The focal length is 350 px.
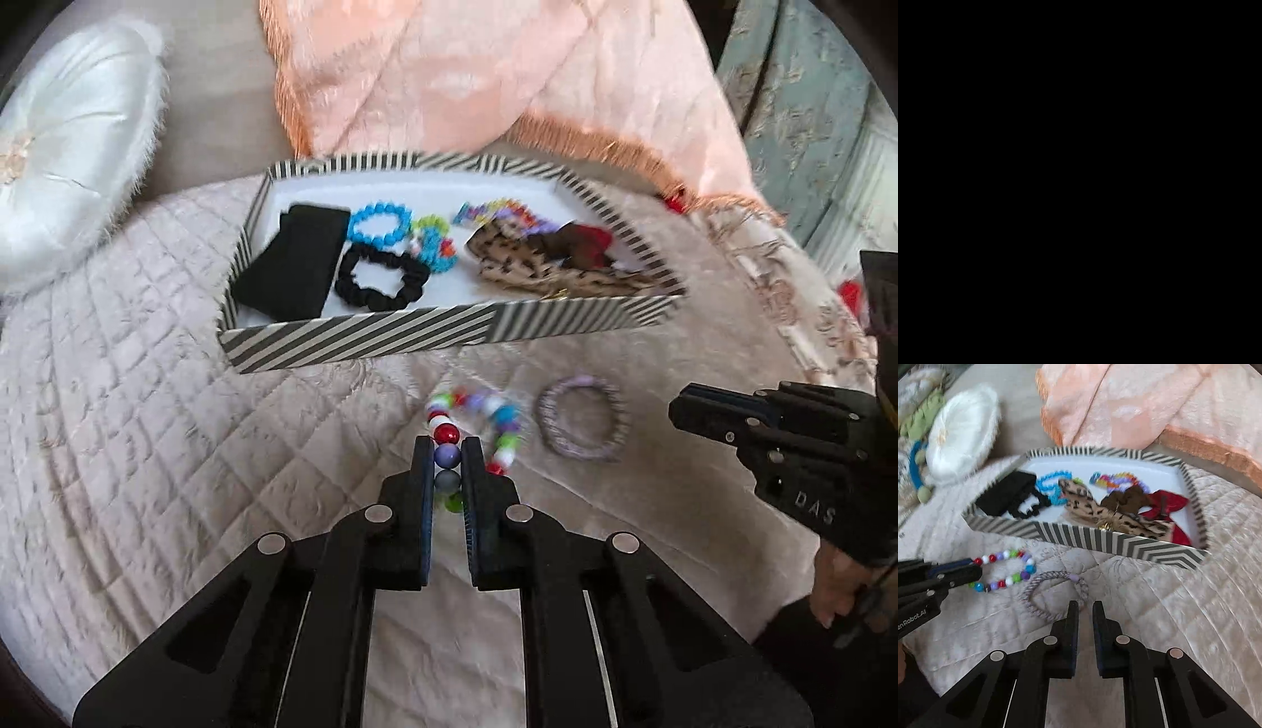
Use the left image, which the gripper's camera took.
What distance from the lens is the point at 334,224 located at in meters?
0.214

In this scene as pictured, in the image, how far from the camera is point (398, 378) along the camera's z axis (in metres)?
0.184

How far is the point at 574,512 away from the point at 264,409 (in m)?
0.165

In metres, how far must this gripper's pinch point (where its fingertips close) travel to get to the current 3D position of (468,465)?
0.028

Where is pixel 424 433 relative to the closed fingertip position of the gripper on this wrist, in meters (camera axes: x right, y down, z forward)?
(-0.009, -0.003, 0.037)

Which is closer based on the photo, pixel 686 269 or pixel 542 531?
pixel 542 531

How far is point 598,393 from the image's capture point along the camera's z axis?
0.198 meters

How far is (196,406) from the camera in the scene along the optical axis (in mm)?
156

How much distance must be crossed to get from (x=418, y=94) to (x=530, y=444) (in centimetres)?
40.5

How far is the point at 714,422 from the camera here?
12.2cm

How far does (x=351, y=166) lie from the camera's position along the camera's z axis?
291 mm

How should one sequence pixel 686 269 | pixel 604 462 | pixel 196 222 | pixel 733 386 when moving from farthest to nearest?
pixel 686 269, pixel 196 222, pixel 733 386, pixel 604 462

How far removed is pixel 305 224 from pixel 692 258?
1.473ft

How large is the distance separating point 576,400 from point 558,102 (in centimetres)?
40.0

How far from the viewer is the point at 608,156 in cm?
40.6

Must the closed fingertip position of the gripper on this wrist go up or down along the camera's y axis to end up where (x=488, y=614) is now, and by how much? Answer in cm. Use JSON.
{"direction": "down", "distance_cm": 6.8}

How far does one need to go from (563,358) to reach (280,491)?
0.178 meters

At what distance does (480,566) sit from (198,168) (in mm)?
551

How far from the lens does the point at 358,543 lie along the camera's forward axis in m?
0.068

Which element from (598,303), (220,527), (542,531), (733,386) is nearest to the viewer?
(542,531)

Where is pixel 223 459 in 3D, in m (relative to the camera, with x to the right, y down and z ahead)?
(-0.109, 0.045, 0.141)

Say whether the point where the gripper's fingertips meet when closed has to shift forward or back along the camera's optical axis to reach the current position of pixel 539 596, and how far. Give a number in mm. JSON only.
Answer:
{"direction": "back", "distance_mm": 76}

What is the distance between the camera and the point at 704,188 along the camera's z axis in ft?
1.562

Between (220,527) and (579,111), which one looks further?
(579,111)

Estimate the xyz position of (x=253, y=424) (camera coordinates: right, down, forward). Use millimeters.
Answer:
(-97, 29, 156)

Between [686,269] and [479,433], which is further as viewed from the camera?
[686,269]

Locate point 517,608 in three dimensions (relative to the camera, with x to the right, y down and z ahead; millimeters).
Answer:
(31, 102, 119)
